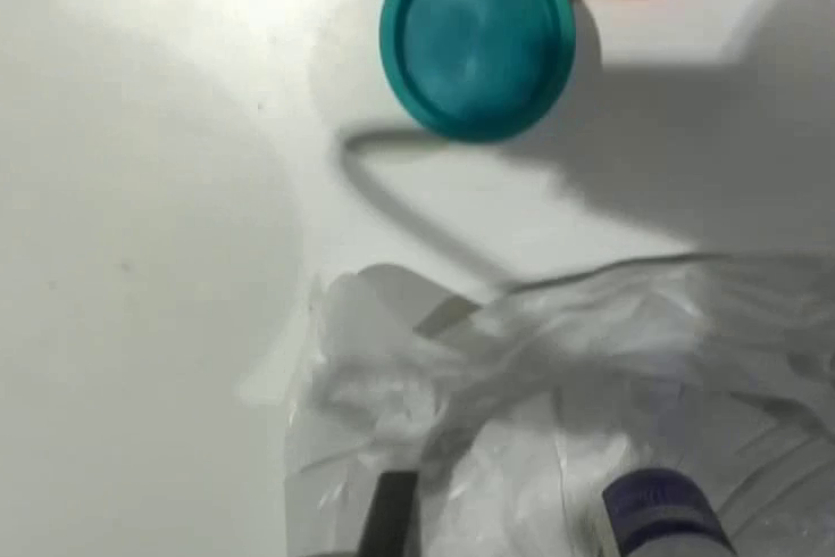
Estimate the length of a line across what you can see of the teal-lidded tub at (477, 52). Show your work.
Actual size ≈ 5.0 cm
Opposite edges: (381, 58), (574, 58)
Apparent size = 574 - 381 = 193 px
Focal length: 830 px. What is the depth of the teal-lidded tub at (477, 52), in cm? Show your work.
Distance = focal length × actual size / apparent size = 830 × 5.0 / 193 = 21.5 cm
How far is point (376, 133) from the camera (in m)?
0.275
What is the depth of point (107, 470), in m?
0.318
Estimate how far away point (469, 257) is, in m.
0.291
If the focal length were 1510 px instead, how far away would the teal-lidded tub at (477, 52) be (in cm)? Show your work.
Distance = focal length × actual size / apparent size = 1510 × 5.0 / 193 = 39.1 cm
